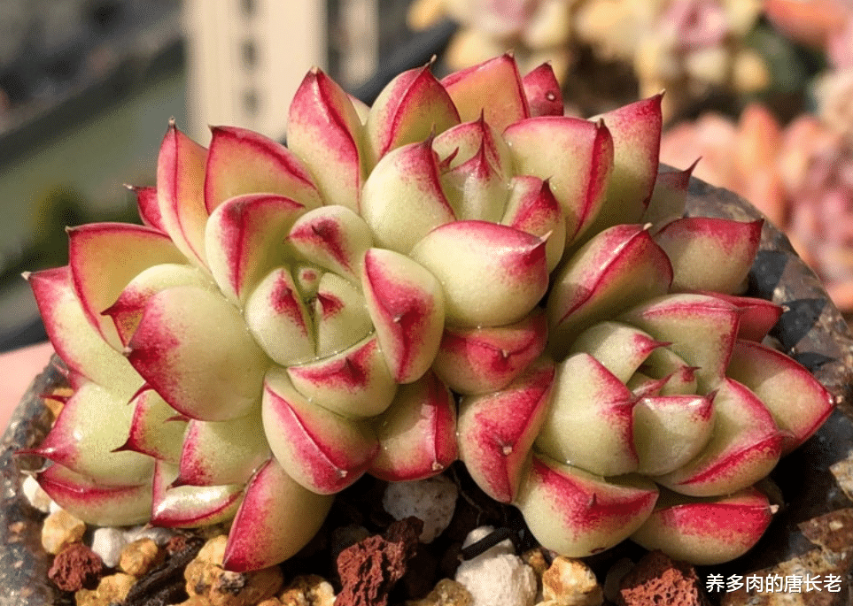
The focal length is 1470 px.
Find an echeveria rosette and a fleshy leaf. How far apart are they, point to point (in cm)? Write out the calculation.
Echeveria rosette: pixel (420, 327), depth ≈ 14.2 cm
Fleshy leaf: pixel (504, 431), depth ≈ 14.5 cm
Gap across the image ≈ 1.3 cm
Depth gap = 14.5 − 14.2 = 0.3 cm
Distance = √(gap across the image² + depth gap²) = √(1.3² + 0.3²) = 1.3 cm
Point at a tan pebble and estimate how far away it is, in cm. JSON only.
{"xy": [205, 566], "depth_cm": 15.6}
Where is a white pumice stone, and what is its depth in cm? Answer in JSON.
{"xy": [423, 503], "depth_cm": 15.9}
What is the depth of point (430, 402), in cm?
15.0
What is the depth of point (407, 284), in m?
0.14
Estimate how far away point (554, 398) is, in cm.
14.8
